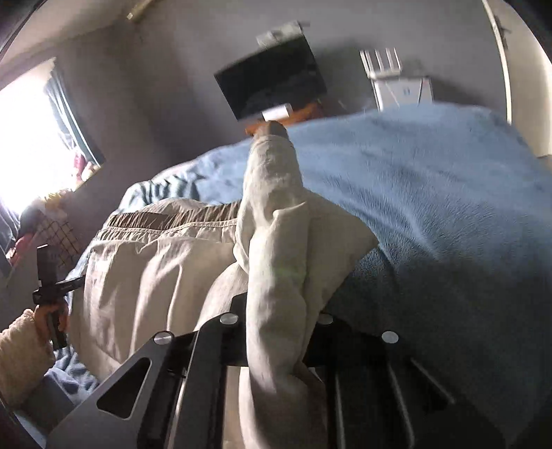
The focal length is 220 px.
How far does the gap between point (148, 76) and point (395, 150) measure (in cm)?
230.8

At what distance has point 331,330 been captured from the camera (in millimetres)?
75

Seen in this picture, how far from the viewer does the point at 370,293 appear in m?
0.198

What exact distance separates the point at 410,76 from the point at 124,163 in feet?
7.684

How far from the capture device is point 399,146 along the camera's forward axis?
0.335 meters

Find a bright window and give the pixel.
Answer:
(29,137)

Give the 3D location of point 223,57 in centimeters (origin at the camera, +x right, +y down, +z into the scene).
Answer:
(-41.2, -131.8, 129.2)

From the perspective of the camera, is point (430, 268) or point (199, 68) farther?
point (199, 68)

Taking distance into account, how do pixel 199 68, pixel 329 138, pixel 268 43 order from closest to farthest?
1. pixel 329 138
2. pixel 268 43
3. pixel 199 68

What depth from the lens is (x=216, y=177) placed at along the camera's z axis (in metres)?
0.613

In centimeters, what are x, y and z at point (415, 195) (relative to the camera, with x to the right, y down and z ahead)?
(17.7, -3.7, 23.1)

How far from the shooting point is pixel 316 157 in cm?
41.5

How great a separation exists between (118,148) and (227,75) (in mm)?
1211

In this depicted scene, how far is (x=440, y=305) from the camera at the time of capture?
0.152 metres

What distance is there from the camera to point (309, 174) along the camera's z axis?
0.398 meters

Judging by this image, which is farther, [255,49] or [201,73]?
[201,73]

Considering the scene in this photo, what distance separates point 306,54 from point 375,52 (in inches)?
17.75

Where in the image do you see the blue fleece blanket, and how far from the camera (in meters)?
(434,207), 0.208 meters

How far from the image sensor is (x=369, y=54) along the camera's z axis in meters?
0.948
